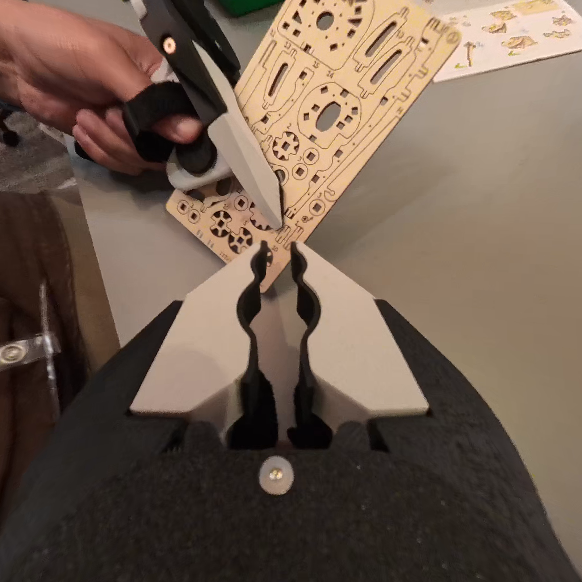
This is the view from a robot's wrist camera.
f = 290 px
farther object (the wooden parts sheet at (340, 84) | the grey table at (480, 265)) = grey table
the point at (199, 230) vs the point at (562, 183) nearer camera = point at (199, 230)
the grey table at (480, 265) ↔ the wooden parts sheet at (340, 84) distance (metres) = 0.141
